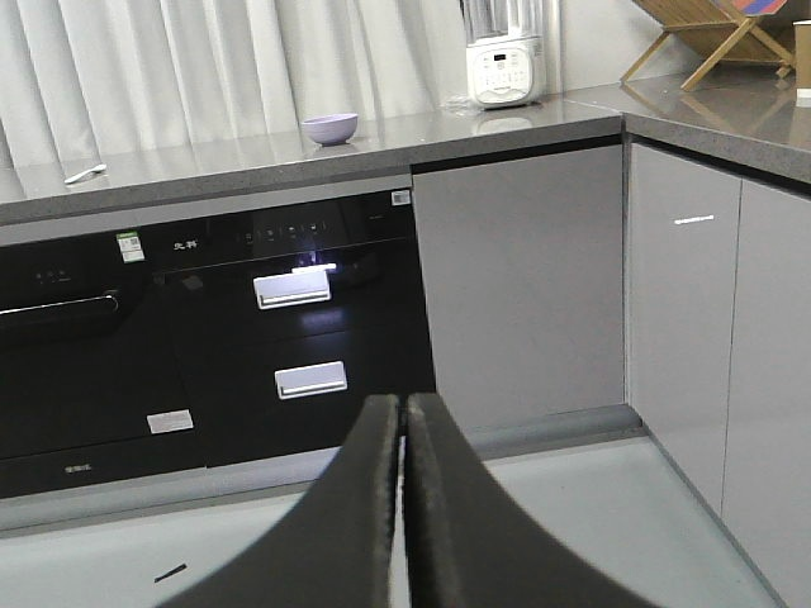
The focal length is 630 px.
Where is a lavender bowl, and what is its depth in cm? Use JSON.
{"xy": [331, 129], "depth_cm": 143.0}
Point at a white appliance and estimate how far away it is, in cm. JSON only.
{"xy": [504, 28], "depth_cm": 170.6}
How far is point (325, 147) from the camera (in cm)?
145.0
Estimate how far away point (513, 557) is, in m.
0.068
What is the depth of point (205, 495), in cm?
161.8
